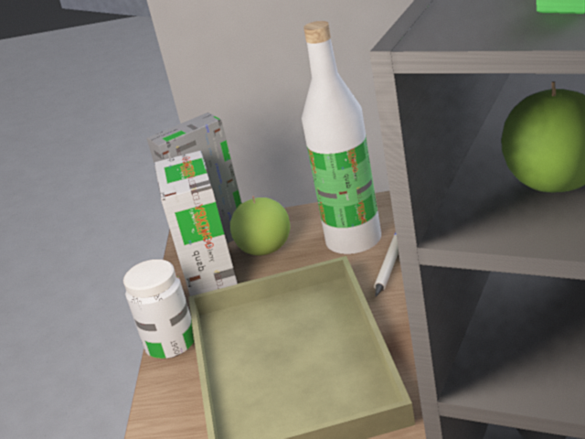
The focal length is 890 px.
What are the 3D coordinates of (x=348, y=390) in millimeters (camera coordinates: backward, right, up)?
(-947, 60, -182)

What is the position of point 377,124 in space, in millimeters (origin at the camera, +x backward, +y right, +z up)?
(-1587, 151, 169)

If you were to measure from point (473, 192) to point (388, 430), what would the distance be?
32.3 cm

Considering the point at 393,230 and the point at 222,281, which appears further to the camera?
the point at 393,230

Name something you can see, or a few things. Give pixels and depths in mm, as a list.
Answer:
- tray [296,358]: 1008 mm
- marker [387,267]: 1111 mm
- jar [159,308]: 1015 mm
- bottle [338,151]: 1098 mm

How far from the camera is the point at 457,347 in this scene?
0.731 m

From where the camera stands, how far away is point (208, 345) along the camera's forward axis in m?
1.060

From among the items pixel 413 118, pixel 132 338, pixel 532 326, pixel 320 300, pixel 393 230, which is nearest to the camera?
pixel 413 118

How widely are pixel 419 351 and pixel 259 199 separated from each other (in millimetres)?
558

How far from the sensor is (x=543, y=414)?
0.656 meters

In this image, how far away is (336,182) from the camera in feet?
3.679

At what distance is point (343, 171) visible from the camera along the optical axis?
3.651 feet

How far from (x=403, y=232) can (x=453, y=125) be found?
113mm

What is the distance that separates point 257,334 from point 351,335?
115mm

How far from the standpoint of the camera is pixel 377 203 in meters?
1.273

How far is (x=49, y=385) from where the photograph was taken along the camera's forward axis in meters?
2.584

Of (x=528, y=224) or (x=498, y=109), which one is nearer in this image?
(x=528, y=224)

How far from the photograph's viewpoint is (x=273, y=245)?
46.47 inches
